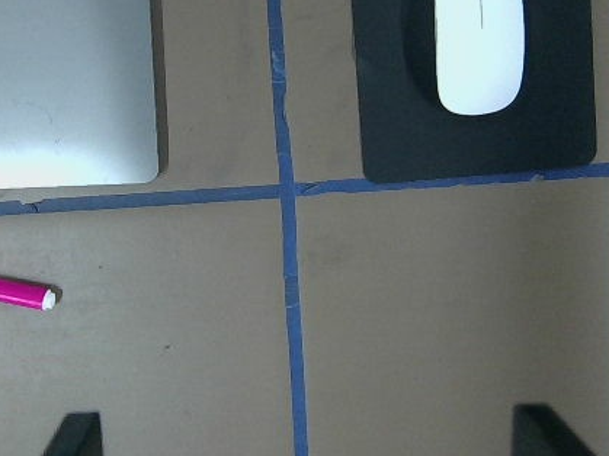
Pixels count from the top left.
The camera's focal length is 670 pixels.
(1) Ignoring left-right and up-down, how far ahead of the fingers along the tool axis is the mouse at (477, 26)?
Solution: 0.299 m
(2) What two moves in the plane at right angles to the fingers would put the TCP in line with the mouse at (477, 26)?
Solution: 0.136 m to the right and 0.133 m up
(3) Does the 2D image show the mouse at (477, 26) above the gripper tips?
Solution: yes
